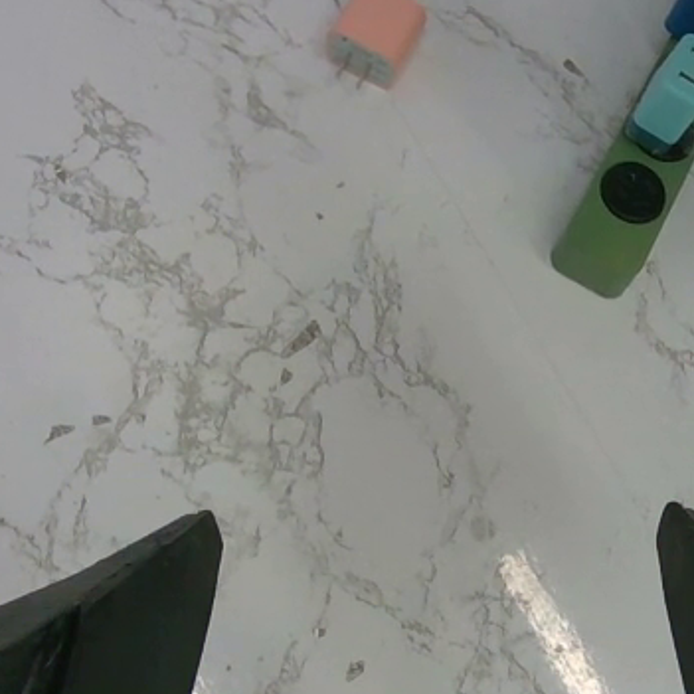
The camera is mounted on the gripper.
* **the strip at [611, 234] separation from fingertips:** 30.5 cm
